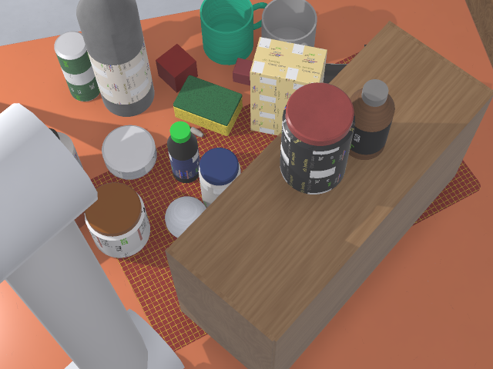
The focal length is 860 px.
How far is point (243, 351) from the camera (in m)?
1.178
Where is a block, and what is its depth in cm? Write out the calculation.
Pixel: (242, 71)
Opposite edges: (240, 83), (243, 59)
Size in pixels = √((243 - 240)² + (83 - 59)²) = 24 px
Actual size ≈ 4.0 cm
Depth = focal length × actual size / size in pixels = 860 × 4.0 / 24 = 143.3 cm
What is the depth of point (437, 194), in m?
1.355
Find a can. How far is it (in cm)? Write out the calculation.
Pixel: (76, 66)
Opposite edges: (62, 71), (90, 62)
Size in pixels = √((90 - 62)² + (71 - 62)²) = 29 px
Actual size ≈ 4.7 cm
Depth = focal length × actual size / size in pixels = 860 × 4.7 / 29 = 139.4 cm
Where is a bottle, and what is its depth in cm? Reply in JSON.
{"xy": [371, 119], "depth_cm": 102.3}
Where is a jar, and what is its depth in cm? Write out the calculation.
Pixel: (216, 173)
Opposite edges: (200, 186), (232, 153)
Size in pixels = √((232 - 200)² + (186 - 153)²) = 46 px
Actual size ≈ 6.9 cm
Depth = focal length × actual size / size in pixels = 860 × 6.9 / 46 = 129.0 cm
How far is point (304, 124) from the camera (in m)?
0.967
